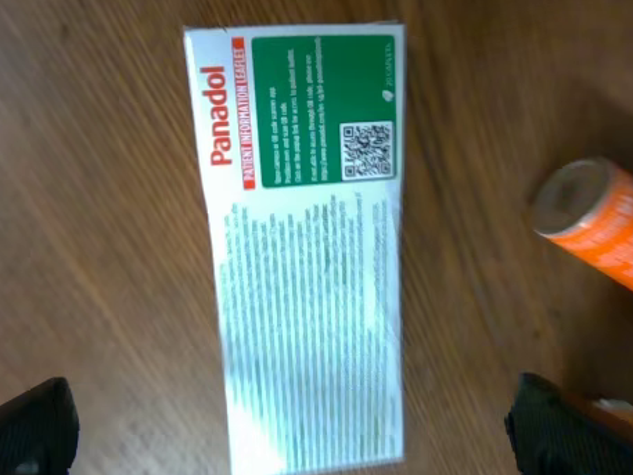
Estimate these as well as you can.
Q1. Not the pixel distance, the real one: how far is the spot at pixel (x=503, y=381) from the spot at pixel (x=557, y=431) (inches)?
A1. It comes to 3.6 inches.

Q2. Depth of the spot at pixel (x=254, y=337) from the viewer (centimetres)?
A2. Its depth is about 13.2 centimetres.

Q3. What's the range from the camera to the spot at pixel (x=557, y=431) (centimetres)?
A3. Approximately 8.0 centimetres.

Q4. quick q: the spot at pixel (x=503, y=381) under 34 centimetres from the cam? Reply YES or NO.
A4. YES

